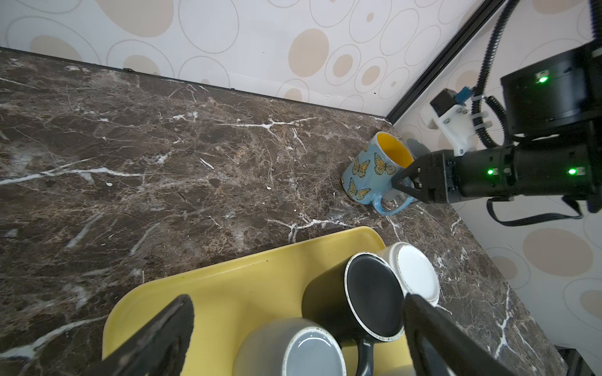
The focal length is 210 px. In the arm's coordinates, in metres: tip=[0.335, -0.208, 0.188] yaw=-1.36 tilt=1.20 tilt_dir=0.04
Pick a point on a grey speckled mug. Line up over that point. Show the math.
Grey speckled mug: at (293, 347)
Going straight down, the gripper lands at: (226, 349)
Offset right in the picture: about 0.031 m
Offset up in the picture: about -0.007 m
Picture right, in the arm's axes = (cos(yaw), sin(yaw)) = (cos(-1.36), sin(-1.36)) = (0.209, -0.978)
Picture up, in the arm's axes = (-sin(yaw), cos(yaw)) = (0.978, 0.209)
Move = offset right * picture right + offset up * picture up = 0.031 * (0.209, -0.978) + (-0.007) * (0.978, 0.209) = (0.000, -0.032) m
Goal = tip + move = (0.335, -0.208) + (0.000, -0.032) = (0.335, -0.240) m
Length of the move = sqrt(0.000^2 + (-0.032)^2) = 0.032 m
Lined up already (within 0.02 m)? 0.032 >= 0.02, so no
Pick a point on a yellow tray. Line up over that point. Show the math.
Yellow tray: at (228, 286)
Going straight down, the gripper lands at: (226, 349)
Offset right in the picture: about -0.010 m
Offset up in the picture: about 0.056 m
Picture right, in the arm's axes = (cos(yaw), sin(yaw)) = (cos(-1.36), sin(-1.36)) = (0.209, -0.978)
Picture up, in the arm's axes = (-sin(yaw), cos(yaw)) = (0.978, 0.209)
Move = offset right * picture right + offset up * picture up = -0.010 * (0.209, -0.978) + 0.056 * (0.978, 0.209) = (0.053, 0.021) m
Goal = tip + move = (0.335, -0.208) + (0.053, 0.021) = (0.388, -0.187) m
Length of the move = sqrt(0.053^2 + 0.021^2) = 0.057 m
Lined up already (within 0.02 m)? 0.057 >= 0.02, so no
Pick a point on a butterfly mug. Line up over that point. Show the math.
Butterfly mug: at (367, 169)
Going straight down, the gripper lands at: (226, 349)
Offset right in the picture: about 0.185 m
Offset up in the picture: about 0.246 m
Picture right, in the arm's axes = (cos(yaw), sin(yaw)) = (cos(-1.36), sin(-1.36)) = (0.209, -0.978)
Picture up, in the arm's axes = (-sin(yaw), cos(yaw)) = (0.978, 0.209)
Move = offset right * picture right + offset up * picture up = 0.185 * (0.209, -0.978) + 0.246 * (0.978, 0.209) = (0.279, -0.130) m
Goal = tip + move = (0.335, -0.208) + (0.279, -0.130) = (0.614, -0.338) m
Length of the move = sqrt(0.279^2 + (-0.130)^2) = 0.308 m
Lined up already (within 0.02 m)? 0.308 >= 0.02, so no
